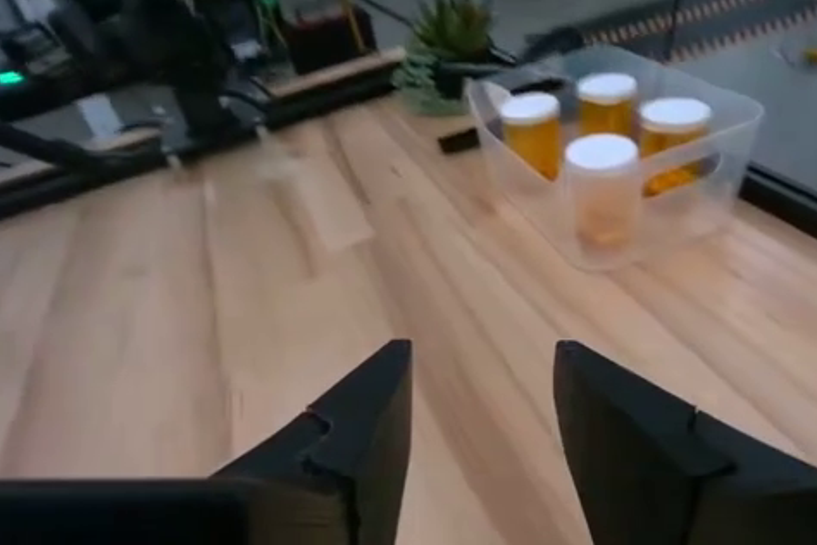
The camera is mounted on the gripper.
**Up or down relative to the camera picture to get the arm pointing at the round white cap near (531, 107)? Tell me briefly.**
Up from the camera's view.

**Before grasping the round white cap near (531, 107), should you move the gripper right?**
Yes.

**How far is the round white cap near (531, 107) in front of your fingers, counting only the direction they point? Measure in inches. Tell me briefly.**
Approx. 14.0 in.

